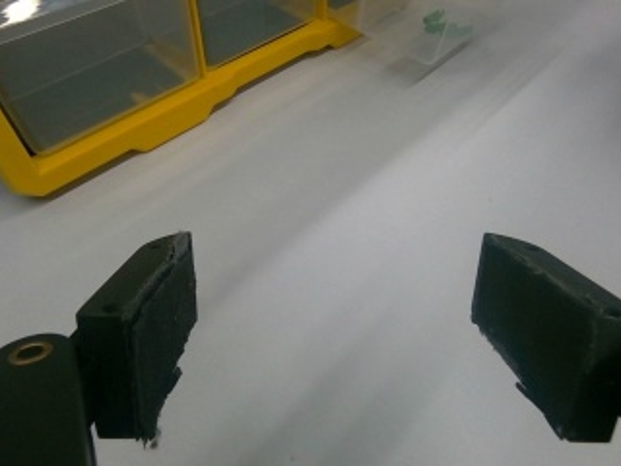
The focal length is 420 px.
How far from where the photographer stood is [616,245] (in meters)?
0.25

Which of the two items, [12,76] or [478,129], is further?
[478,129]

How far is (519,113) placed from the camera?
319mm

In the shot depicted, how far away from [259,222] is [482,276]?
16.0 cm

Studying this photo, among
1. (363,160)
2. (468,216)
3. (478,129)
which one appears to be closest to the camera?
(468,216)

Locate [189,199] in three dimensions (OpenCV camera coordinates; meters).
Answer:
(-0.073, -0.020, 0.252)

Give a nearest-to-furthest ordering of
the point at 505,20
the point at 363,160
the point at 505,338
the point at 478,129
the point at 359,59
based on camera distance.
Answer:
the point at 505,338, the point at 363,160, the point at 478,129, the point at 359,59, the point at 505,20

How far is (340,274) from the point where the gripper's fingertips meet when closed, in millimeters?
113

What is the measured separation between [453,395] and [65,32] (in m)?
0.25

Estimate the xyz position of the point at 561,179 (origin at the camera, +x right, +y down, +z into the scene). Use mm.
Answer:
(164, -35, 278)

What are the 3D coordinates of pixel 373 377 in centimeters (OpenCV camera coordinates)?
(2.9, 6.6, 19.3)

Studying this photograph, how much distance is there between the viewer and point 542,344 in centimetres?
8.1

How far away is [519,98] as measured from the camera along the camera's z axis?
0.33 metres

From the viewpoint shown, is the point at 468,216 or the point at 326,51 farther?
the point at 326,51

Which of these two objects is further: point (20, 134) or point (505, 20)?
point (505, 20)

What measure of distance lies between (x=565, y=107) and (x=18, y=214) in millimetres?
385

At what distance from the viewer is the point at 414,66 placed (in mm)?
351

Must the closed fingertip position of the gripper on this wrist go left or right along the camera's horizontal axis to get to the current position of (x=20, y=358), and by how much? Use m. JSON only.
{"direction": "left", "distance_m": 0.051}

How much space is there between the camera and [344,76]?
0.34 metres

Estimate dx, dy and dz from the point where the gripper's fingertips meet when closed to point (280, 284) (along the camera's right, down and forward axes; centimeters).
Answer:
(-2.2, 1.9, 10.6)

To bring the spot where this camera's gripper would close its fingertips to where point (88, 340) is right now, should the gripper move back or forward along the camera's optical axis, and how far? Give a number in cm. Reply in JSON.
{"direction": "back", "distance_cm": 4.8}

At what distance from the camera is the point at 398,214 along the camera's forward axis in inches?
9.93

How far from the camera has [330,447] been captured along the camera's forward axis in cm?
17.5

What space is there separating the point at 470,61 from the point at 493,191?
0.502ft

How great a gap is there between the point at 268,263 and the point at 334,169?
0.08 meters

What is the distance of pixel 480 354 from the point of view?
0.664 feet

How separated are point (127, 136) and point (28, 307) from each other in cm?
11.2
